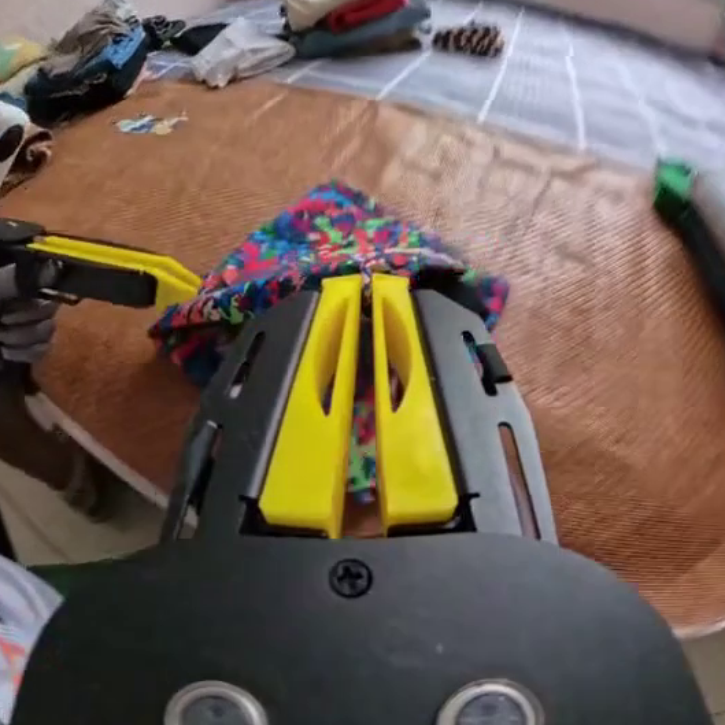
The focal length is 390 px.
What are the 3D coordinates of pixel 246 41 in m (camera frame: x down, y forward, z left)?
(-0.870, 0.802, 0.344)

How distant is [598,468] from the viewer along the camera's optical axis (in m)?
0.357

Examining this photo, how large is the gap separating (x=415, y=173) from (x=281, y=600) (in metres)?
0.668

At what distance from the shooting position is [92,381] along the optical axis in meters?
0.396

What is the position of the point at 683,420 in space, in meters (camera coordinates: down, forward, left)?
(0.089, 0.373, -0.384)

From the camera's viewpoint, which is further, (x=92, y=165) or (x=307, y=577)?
(x=92, y=165)

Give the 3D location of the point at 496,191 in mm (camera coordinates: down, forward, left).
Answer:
(-286, 587, -231)

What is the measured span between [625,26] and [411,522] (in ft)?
9.424

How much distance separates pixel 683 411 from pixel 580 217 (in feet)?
1.192

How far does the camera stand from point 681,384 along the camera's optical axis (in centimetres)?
39.7

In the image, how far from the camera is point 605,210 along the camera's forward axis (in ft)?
1.869

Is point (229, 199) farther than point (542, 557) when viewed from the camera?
Yes

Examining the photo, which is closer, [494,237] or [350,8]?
[494,237]

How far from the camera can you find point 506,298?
0.465 metres

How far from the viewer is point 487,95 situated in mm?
798

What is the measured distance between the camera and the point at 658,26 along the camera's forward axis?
1.290m

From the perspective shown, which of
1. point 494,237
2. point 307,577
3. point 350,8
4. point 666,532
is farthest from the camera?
point 350,8

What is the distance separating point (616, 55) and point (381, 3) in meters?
1.223

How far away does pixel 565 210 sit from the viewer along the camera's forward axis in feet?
1.864

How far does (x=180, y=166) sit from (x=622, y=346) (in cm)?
77.2

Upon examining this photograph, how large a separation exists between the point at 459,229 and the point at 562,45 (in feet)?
4.747

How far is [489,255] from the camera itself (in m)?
0.512

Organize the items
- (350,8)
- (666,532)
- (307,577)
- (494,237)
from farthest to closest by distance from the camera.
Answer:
(350,8)
(494,237)
(666,532)
(307,577)
